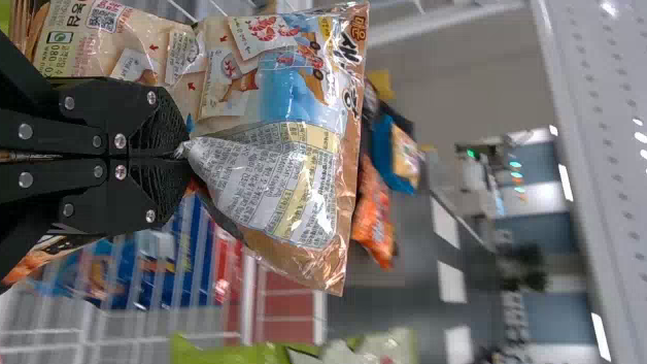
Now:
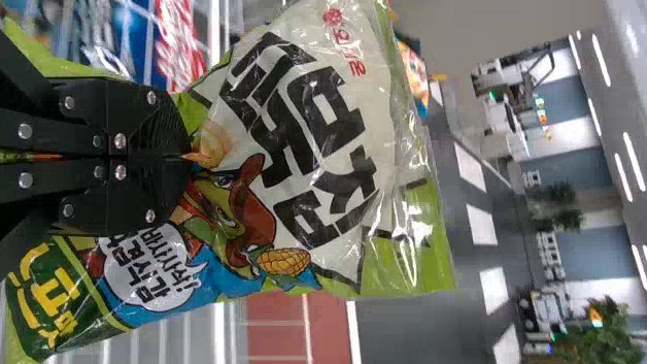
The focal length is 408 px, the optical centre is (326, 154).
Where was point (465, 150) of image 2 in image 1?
[441, 205]
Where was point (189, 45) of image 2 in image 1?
hidden
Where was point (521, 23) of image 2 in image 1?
[506, 114]
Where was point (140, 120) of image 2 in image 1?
on the gripper
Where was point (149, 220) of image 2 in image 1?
on the gripper
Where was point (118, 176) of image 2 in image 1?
on the gripper
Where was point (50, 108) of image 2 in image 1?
on the gripper
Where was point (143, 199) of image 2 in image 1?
on the gripper
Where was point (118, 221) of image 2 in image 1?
on the gripper
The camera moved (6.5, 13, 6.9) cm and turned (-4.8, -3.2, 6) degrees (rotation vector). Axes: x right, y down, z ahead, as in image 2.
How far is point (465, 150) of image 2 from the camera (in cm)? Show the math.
Same point in image 1: (441, 205)
Lens distortion: small
Corrected for the turn = (441, 205) rotated by (4.8, 3.2, -6) degrees = (468, 158)
Parallax in y = 158 - 150 = 8 px, too small to triangulate
Estimated depth ~ 624.5 cm
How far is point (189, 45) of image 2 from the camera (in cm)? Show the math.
Same point in image 1: hidden, so can't triangulate
Estimated depth ~ 42.7 cm
